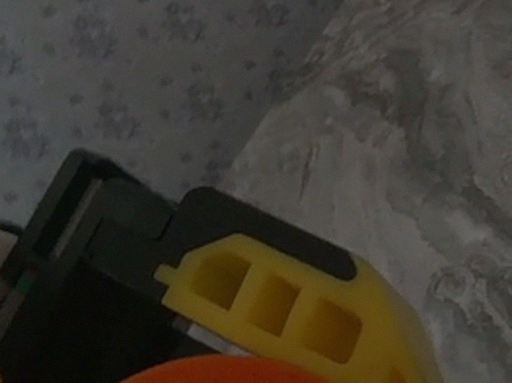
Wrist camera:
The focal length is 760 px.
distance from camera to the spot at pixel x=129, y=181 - 18 centimeters
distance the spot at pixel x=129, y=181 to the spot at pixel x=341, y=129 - 45 centimeters
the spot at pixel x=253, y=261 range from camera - 16 centimeters
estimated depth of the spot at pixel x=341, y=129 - 61 centimeters
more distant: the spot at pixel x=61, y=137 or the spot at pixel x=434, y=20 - The spot at pixel x=61, y=137
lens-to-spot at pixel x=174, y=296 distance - 16 centimeters
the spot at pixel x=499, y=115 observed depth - 48 centimeters
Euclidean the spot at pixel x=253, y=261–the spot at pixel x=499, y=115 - 36 centimeters
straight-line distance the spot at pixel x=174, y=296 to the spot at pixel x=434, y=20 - 47 centimeters
